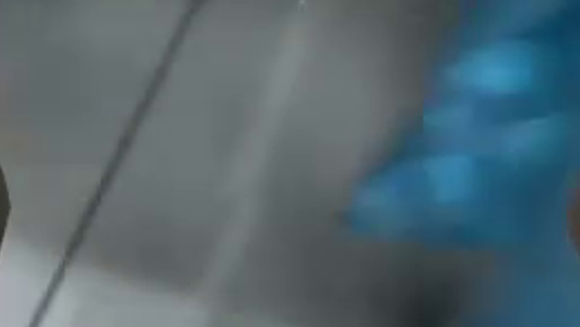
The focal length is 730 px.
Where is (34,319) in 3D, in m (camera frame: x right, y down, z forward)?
(-0.109, 0.067, 0.303)

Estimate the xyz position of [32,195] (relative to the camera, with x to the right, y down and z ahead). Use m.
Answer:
(-0.122, 0.015, 0.339)

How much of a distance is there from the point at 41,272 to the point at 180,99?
118 millimetres

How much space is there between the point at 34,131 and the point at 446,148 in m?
0.203

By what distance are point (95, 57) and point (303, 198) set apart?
0.465 feet

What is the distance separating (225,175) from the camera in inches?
13.95

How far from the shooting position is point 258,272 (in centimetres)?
32.3

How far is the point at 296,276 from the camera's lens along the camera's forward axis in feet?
1.059

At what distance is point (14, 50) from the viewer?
0.393 meters

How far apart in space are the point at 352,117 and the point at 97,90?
13.4 centimetres

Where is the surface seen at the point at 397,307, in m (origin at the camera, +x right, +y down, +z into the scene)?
(0.046, 0.063, 0.316)

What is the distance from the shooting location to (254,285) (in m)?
0.319

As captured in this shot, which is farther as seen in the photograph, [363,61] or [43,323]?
[363,61]

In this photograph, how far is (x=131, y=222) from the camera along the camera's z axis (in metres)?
0.335

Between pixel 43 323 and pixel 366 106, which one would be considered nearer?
pixel 43 323

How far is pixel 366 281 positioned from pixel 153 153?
0.122m

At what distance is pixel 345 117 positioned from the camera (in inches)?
14.99

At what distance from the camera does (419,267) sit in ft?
1.075

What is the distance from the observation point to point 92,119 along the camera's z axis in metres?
0.370

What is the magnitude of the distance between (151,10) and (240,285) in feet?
0.593
